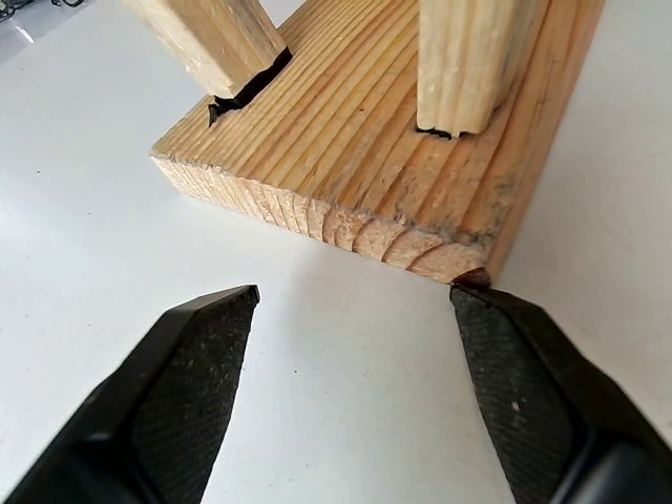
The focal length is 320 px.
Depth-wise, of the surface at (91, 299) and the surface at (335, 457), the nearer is the surface at (335, 457).
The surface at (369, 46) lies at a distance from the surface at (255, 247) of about 106 mm.
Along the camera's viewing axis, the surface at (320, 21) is 175 mm out.
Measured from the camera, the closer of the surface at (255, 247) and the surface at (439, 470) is the surface at (439, 470).
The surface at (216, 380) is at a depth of 74 mm.
